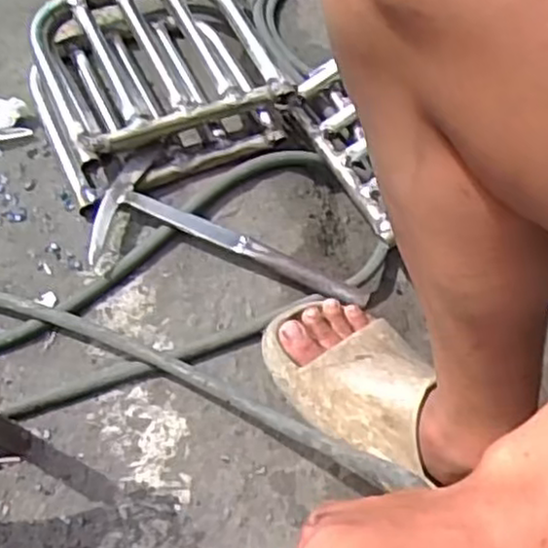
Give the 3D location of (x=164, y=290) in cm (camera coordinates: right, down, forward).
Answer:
(-11.1, 1.7, 73.0)

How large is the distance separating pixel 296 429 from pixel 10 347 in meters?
0.287

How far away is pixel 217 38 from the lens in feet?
3.000

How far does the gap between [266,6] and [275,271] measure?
464 mm

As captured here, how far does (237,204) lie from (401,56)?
18.41 inches

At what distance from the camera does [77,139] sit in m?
0.735

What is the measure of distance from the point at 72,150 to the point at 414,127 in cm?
47.0

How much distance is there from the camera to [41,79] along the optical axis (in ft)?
2.582

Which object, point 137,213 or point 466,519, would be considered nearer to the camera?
point 466,519

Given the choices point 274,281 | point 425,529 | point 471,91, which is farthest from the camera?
point 274,281

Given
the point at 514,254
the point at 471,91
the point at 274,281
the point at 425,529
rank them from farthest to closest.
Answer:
the point at 274,281
the point at 514,254
the point at 471,91
the point at 425,529

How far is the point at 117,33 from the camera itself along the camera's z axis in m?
0.886

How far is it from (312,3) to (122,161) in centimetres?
43.5

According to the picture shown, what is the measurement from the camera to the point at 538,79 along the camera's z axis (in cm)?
29.9

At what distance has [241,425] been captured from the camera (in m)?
0.667

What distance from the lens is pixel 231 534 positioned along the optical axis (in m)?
0.618

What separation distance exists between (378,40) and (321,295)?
409 millimetres

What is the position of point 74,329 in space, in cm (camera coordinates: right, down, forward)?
(-18.5, 5.1, 67.5)

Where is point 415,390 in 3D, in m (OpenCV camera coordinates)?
(0.120, 0.099, 0.616)

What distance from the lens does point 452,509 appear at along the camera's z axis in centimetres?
26.6

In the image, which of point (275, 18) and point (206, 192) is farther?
point (275, 18)

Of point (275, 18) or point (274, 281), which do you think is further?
point (275, 18)

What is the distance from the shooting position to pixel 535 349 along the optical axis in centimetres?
48.7
